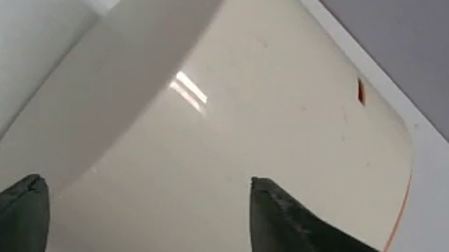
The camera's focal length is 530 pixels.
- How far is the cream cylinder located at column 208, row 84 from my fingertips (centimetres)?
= 10.4
